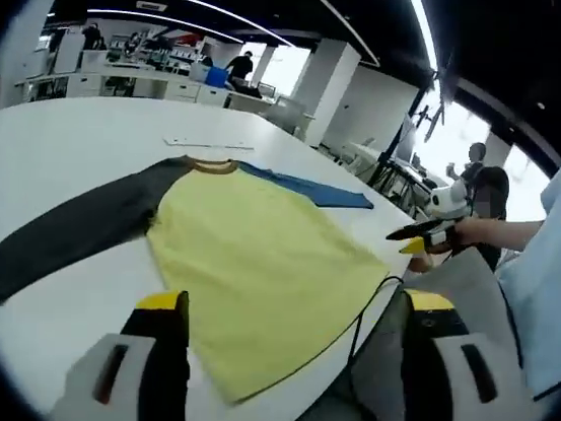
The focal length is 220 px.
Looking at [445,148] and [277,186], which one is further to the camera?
[445,148]

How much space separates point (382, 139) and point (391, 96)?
1.08 m

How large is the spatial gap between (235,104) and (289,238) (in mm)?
2725

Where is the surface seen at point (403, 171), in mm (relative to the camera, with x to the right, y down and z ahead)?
(578, -180, 882)

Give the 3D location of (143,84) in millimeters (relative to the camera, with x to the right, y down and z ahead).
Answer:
(-2714, -2401, 2997)

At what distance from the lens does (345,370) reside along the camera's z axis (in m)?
0.18

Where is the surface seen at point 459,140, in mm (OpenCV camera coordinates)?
(3603, -1404, 3043)

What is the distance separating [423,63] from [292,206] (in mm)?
4478

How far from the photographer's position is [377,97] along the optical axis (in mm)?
4140

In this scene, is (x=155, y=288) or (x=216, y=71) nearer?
(x=155, y=288)

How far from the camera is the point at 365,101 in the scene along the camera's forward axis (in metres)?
4.33

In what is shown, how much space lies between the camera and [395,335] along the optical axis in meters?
0.24

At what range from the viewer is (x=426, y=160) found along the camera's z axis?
352.1 centimetres

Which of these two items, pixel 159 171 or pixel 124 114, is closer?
pixel 159 171

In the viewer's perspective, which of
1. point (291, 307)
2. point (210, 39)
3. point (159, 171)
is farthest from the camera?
point (210, 39)

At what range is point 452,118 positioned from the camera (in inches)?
119.29

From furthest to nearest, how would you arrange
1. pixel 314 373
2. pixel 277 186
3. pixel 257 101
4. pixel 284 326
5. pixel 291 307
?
pixel 257 101, pixel 277 186, pixel 291 307, pixel 284 326, pixel 314 373

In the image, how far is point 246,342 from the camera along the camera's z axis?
0.18 metres

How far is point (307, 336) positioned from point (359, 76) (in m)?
5.65

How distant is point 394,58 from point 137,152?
496.4cm

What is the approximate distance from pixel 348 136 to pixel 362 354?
5170 millimetres

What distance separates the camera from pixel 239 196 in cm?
40.3

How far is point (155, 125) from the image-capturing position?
55.4 cm
